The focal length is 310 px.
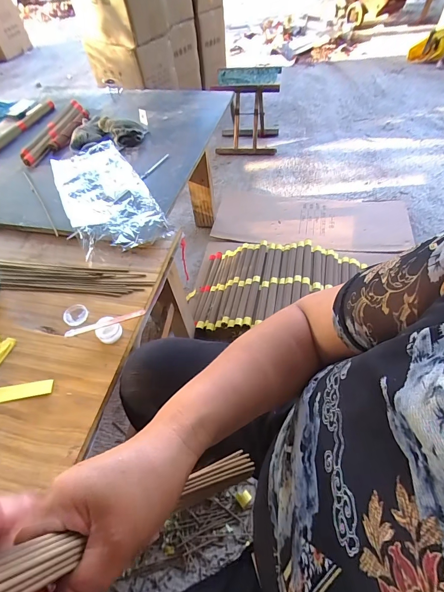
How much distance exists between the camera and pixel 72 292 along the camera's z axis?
55.1 centimetres

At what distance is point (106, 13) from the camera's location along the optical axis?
169.9 centimetres

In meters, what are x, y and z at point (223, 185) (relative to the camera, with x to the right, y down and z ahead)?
(0.005, -0.501, 1.428)

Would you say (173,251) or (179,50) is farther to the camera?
(179,50)

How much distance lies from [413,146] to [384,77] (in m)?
0.775

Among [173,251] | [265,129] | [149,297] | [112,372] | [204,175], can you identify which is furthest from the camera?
[265,129]

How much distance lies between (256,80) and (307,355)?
4.743 feet

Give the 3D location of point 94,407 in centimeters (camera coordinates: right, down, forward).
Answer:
(-17.5, 15.2, 43.0)

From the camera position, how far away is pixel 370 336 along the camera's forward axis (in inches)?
9.89

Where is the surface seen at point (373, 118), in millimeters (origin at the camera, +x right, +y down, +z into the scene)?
(779, -913, 1615)

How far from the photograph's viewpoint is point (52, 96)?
3.563 ft

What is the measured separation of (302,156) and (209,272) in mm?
844

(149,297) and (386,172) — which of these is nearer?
(149,297)

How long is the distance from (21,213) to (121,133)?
12.65 inches

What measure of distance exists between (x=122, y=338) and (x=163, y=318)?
249mm

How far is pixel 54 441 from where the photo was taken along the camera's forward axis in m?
0.405

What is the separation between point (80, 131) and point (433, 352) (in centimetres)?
94.4

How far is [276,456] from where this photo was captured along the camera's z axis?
1.171 feet

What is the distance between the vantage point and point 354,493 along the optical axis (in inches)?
7.38

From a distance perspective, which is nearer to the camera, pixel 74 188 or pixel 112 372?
pixel 112 372

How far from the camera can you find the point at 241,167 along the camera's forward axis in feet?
4.918

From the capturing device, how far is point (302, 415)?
10.44 inches

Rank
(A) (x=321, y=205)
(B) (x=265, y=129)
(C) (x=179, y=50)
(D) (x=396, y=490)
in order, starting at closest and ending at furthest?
(D) (x=396, y=490)
(A) (x=321, y=205)
(B) (x=265, y=129)
(C) (x=179, y=50)
